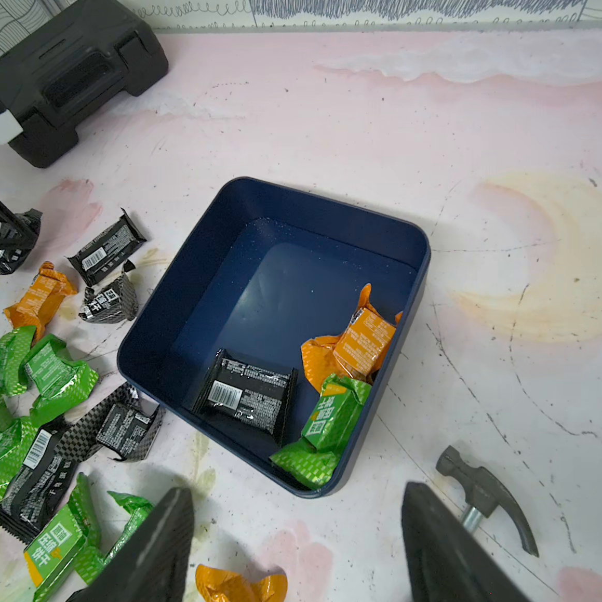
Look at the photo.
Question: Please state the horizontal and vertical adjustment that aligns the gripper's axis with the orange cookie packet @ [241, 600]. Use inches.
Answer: left by 1.3 in, down by 6.3 in

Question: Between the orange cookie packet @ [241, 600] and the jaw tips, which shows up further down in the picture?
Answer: the orange cookie packet @ [241, 600]

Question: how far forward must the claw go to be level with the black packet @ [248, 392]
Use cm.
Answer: 14.9 cm

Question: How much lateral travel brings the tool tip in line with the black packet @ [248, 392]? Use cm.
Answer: left by 3.6 cm

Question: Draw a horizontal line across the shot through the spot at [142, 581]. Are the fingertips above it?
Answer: yes

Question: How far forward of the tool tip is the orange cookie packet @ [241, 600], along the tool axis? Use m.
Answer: 0.054 m

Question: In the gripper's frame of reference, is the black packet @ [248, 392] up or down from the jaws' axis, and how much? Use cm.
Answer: down by 8.7 cm

